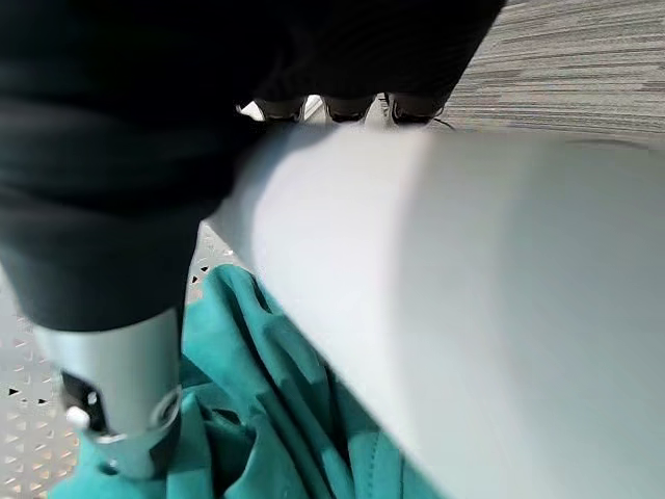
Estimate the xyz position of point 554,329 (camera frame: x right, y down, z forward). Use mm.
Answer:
(21, 6, 28)

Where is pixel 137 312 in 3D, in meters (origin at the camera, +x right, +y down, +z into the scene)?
(-0.036, 0.010, 0.066)

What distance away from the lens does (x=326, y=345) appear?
6.1 centimetres

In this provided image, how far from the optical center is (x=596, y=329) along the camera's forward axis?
2.7 centimetres

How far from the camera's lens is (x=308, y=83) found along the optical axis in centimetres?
7.1

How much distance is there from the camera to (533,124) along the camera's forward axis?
0.750 meters

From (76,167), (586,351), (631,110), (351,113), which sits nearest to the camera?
(586,351)

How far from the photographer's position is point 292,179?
64mm

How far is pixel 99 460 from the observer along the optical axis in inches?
3.90

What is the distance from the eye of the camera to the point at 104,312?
62 mm

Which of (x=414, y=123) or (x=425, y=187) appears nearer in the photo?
(x=425, y=187)

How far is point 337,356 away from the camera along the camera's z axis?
0.059 metres

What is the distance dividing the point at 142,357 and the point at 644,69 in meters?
1.028

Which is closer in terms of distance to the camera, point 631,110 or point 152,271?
point 152,271

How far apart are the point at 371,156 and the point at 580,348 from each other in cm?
4.1

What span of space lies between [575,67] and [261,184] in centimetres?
104.9
